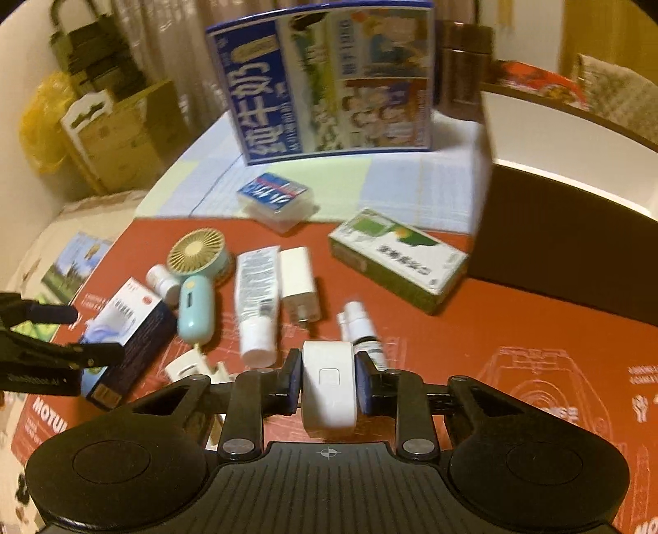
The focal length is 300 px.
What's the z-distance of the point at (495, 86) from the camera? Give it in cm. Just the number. 29.8
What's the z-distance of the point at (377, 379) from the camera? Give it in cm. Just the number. 9.8
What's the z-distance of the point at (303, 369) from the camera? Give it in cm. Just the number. 11.9
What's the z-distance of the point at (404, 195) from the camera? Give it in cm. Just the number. 34.8
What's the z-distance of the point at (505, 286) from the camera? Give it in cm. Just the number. 25.5
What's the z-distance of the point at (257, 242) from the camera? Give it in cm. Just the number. 33.4
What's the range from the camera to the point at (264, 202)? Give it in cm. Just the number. 32.1
